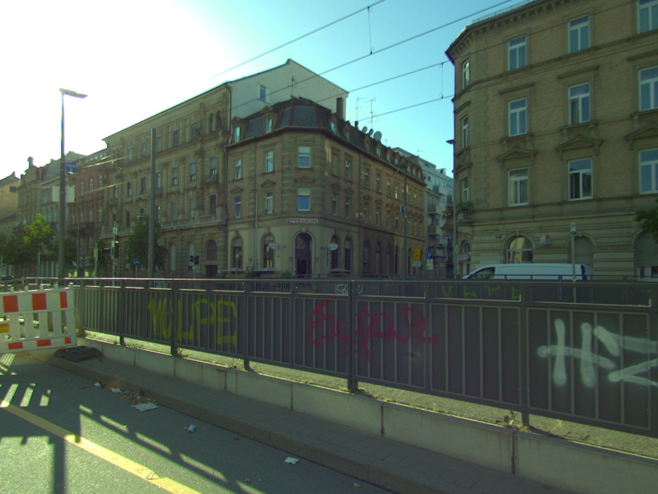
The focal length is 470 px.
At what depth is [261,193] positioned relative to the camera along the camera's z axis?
3999cm

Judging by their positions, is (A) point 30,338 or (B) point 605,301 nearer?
(A) point 30,338

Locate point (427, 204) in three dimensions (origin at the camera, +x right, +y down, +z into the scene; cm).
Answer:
(1274, -547, 6345)

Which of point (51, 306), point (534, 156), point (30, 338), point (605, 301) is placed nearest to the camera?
point (51, 306)

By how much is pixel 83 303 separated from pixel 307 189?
1244 inches

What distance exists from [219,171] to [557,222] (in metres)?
28.7

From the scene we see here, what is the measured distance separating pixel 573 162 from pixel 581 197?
460 cm

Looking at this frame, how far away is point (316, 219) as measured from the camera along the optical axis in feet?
125

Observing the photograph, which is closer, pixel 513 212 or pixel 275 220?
pixel 513 212

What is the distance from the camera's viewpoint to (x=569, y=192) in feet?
84.9

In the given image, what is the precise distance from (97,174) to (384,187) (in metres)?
38.4

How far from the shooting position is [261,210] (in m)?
40.0

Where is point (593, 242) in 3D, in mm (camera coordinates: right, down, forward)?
(13074, -208, 24892)

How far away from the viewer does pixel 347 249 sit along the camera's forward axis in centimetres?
4318

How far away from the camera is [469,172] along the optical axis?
29.2 metres

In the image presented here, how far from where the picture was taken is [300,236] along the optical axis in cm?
3930

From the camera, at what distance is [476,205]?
28.5 metres

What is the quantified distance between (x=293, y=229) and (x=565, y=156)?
19556mm

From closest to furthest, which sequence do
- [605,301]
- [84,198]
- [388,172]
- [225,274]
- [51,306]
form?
[51,306] < [605,301] < [225,274] < [388,172] < [84,198]

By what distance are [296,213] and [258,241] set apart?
4601mm

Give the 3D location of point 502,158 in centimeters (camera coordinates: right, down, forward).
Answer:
(965, -481, 2761)

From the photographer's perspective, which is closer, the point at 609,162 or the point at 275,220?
the point at 609,162

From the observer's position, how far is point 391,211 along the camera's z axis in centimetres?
5224
